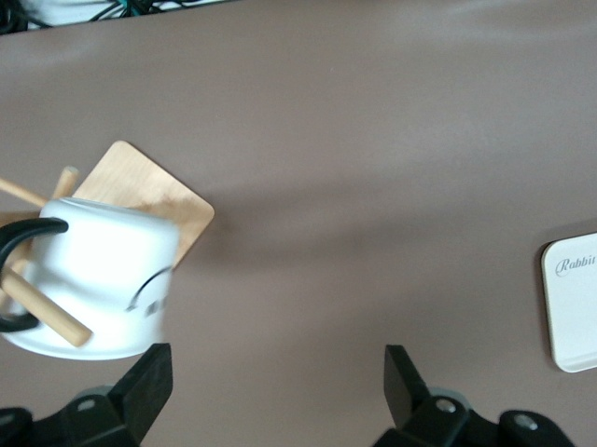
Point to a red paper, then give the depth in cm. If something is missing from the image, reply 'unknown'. unknown
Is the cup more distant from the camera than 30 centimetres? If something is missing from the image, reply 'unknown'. No.
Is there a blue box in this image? No.
